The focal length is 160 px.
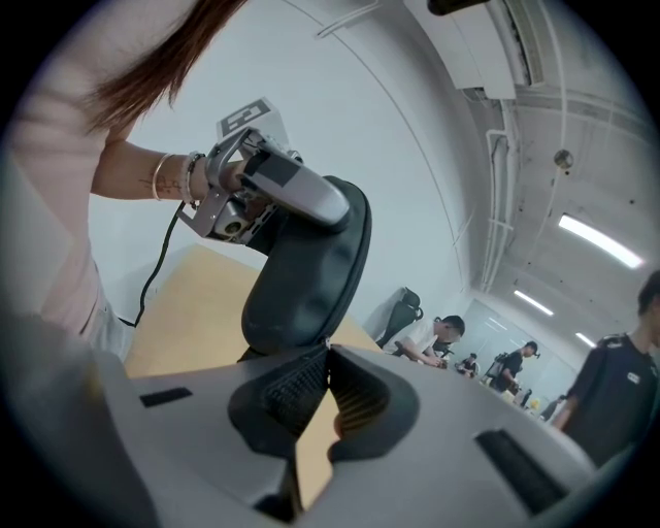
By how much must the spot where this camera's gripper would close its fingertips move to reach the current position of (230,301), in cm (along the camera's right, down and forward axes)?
(-28.3, 5.2, 29.2)

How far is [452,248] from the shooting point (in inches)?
70.27

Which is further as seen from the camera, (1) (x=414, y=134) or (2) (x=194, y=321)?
(1) (x=414, y=134)

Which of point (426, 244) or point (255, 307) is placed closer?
point (255, 307)

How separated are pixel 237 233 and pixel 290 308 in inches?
3.78

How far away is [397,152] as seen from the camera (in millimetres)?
880

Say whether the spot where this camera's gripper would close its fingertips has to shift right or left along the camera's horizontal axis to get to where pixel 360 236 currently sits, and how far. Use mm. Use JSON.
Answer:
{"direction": "right", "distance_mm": 26}

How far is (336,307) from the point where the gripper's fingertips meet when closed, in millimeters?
33

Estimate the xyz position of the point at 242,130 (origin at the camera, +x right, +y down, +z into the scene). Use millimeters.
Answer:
(-69, -105, 89)

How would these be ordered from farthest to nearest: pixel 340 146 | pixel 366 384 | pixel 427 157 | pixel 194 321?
pixel 427 157
pixel 340 146
pixel 194 321
pixel 366 384

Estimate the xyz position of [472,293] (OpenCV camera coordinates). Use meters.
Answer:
(3.913, 0.779, 3.421)

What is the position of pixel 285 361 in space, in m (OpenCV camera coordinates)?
(-0.020, 0.041, 0.059)

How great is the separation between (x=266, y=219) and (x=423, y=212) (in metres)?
1.455

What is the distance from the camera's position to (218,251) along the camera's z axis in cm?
62.8

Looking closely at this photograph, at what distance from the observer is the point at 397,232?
1175 millimetres

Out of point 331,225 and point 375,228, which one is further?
point 375,228

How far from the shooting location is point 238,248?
67.7cm

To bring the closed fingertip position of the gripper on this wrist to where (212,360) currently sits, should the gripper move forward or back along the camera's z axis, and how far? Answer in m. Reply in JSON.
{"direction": "forward", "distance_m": 0.099}

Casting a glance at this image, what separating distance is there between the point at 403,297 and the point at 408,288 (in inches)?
6.59

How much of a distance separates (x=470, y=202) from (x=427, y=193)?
3.413 feet

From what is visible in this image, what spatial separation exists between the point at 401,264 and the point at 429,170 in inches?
33.92

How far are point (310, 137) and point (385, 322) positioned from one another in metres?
1.680

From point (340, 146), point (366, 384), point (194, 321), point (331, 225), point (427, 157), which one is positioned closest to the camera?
point (366, 384)

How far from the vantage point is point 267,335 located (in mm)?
84

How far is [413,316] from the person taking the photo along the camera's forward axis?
1.399m

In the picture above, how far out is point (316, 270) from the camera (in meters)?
0.093

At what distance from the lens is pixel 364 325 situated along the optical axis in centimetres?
149.2
